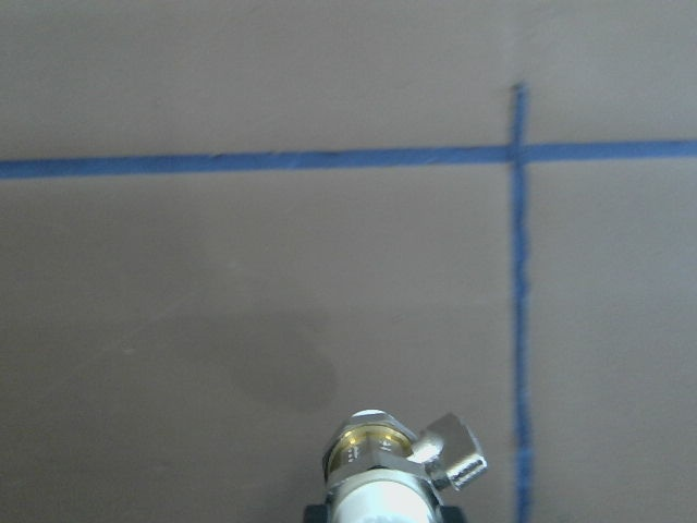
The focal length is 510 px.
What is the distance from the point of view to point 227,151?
276mm

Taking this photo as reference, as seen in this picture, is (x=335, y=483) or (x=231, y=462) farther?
(x=231, y=462)

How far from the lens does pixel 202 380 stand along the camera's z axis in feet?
0.902

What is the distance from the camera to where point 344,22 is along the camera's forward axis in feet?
0.917

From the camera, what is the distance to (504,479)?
284 millimetres

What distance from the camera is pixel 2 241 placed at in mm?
270

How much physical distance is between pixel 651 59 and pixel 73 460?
0.391 m

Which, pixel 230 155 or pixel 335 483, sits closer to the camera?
pixel 335 483

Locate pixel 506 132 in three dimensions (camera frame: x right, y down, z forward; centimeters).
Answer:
(8.9, -7.4, 28.4)

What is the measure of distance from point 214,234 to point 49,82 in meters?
0.120

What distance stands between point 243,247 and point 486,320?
140 mm

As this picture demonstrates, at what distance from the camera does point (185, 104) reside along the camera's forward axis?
0.903ft

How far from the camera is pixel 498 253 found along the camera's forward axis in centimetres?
28.4

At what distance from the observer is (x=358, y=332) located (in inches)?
11.00

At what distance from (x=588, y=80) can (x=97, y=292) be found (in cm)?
29.7

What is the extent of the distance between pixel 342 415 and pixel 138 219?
15.4 centimetres

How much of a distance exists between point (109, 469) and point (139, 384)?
0.159ft

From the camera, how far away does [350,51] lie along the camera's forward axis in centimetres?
28.0

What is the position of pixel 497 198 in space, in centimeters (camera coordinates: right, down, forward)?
(8.3, -3.7, 28.4)

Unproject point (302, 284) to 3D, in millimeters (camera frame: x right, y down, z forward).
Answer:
(-26, 11, 278)

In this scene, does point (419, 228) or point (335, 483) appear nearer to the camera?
point (335, 483)
